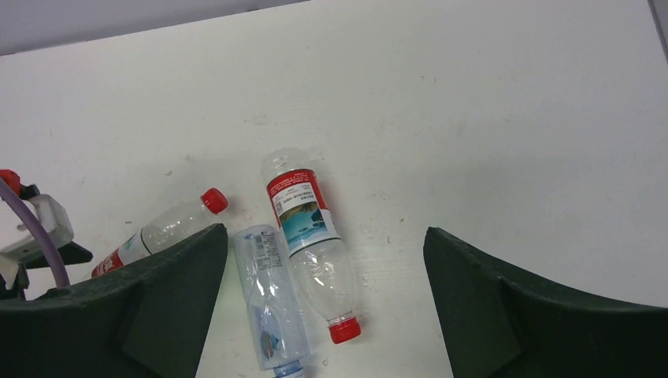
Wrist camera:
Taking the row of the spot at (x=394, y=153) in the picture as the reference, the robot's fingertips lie below it.
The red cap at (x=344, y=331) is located 0.24 m from the end effector's fingertips.
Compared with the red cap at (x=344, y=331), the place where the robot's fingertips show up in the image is higher.
